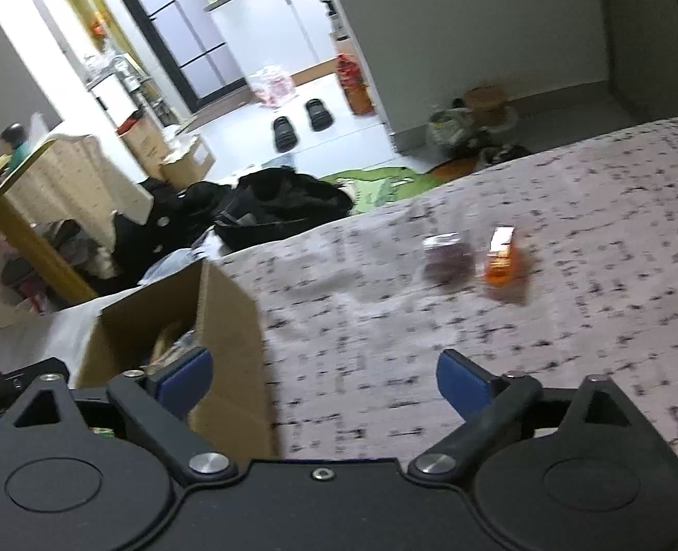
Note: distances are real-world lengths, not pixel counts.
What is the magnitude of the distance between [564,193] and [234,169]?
1.64m

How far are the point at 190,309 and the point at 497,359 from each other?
0.27 meters

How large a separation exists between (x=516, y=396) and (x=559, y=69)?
4.660 feet

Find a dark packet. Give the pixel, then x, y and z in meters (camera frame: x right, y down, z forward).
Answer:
[449,260], at (0.094, -0.012, 0.319)

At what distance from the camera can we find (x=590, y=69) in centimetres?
102.0

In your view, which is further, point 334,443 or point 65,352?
point 65,352

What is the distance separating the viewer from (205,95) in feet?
9.00

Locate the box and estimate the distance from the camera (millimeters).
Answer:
(231, 317), 303 millimeters

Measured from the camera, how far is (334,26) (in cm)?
126.8

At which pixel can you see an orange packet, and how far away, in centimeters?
(503, 265), 28.3 centimeters

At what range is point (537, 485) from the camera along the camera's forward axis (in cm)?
4.8

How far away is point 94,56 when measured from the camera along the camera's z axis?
2078 millimetres

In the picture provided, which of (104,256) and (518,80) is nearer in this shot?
(518,80)

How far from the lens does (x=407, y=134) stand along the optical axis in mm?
1258

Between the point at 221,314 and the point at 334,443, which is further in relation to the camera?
the point at 221,314

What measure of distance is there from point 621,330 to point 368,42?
43.94 inches

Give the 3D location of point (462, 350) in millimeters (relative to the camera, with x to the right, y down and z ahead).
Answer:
(92, 56, 275)

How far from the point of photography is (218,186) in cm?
146.8

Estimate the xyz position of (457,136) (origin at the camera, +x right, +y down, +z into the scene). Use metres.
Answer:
(0.357, -0.413, 1.066)

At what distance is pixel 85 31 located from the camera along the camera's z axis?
205.5cm
